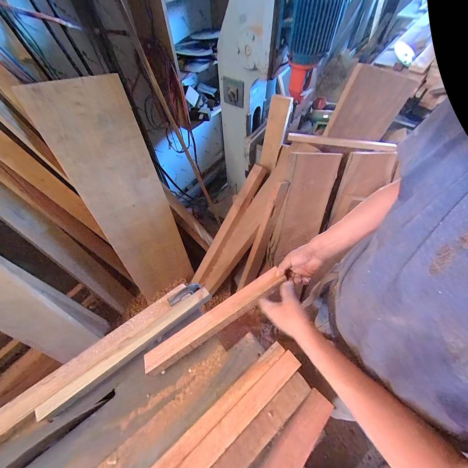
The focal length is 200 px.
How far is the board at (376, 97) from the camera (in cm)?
76.8
